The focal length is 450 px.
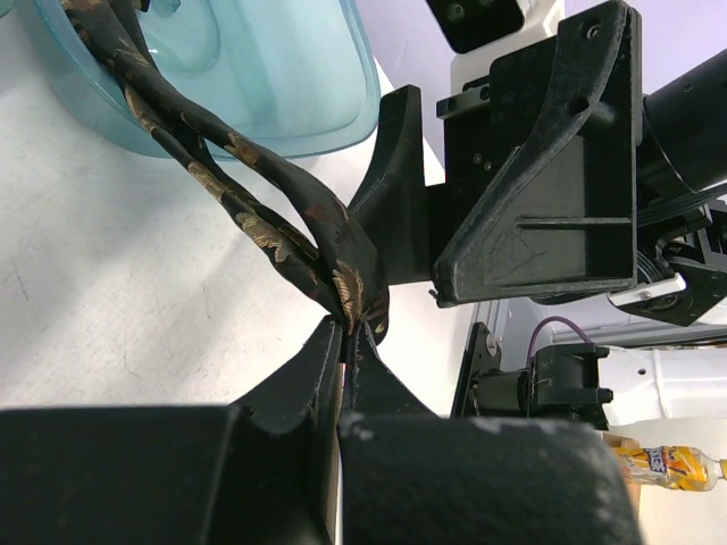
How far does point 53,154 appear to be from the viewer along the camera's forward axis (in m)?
0.235

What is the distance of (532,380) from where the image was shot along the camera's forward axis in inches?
18.54

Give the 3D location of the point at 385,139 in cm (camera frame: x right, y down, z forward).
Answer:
(1.2, -6.8, 21.8)

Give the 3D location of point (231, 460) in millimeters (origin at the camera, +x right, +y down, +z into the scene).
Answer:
(-10, 15, 35)

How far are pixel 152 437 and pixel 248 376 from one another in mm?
281

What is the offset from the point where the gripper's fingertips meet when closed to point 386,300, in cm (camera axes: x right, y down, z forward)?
(1.4, -0.9, 0.8)

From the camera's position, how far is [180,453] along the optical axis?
1.22 inches

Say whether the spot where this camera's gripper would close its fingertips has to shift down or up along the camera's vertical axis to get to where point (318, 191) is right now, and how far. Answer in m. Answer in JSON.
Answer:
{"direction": "up", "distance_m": 0.047}

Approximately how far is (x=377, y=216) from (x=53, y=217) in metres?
0.169

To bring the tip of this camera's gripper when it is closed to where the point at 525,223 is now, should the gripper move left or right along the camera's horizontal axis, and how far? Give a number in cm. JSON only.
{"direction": "right", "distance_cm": 6.0}

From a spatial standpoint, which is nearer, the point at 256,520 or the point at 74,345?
the point at 256,520

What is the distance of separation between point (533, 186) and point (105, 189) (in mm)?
229

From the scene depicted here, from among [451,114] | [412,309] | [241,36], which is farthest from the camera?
[412,309]

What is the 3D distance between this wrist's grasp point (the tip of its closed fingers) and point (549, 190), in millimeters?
85

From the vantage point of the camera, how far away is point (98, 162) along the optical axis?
0.827ft

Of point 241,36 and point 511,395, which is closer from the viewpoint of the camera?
point 241,36

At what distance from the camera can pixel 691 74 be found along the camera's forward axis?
195 millimetres

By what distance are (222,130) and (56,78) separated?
151 mm

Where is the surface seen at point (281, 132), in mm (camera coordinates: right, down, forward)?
(-67, -121, 372)

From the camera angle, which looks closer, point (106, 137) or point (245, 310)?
point (106, 137)

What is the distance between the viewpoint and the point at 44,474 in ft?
0.099

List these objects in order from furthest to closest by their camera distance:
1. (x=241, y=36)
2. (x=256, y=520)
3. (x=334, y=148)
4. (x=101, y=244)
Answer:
(x=241, y=36)
(x=334, y=148)
(x=101, y=244)
(x=256, y=520)

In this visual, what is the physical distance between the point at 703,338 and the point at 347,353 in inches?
29.37

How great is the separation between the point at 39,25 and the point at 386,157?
0.208 metres

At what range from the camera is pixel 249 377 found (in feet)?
0.986

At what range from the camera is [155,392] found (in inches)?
9.83

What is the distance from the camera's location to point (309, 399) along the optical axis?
81mm
